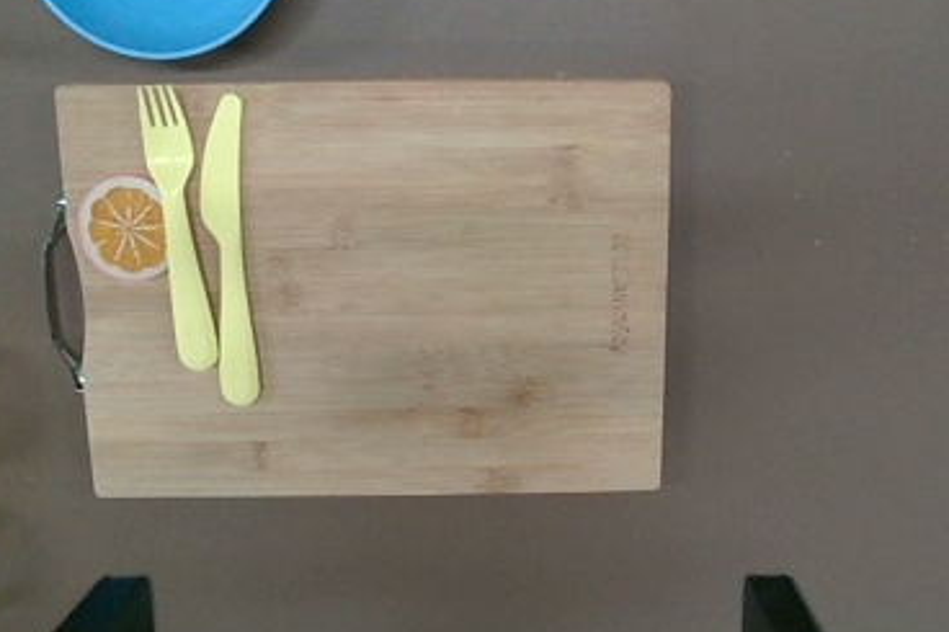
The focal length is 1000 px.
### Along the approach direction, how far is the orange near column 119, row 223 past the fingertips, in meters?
0.380 meters

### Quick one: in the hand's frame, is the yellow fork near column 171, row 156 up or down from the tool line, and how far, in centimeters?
Up: 6.4 centimeters

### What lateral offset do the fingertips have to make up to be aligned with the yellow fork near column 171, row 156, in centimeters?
Left: 17.3 centimeters

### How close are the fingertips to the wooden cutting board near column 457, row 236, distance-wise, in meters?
0.389 meters

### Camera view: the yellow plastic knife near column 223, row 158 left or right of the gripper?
Left

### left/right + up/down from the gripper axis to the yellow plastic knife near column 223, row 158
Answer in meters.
Left: 0.146 meters; up: 0.062 meters

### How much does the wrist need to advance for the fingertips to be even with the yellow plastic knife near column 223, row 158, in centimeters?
37.8 centimeters

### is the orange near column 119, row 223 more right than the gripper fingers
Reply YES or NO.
NO

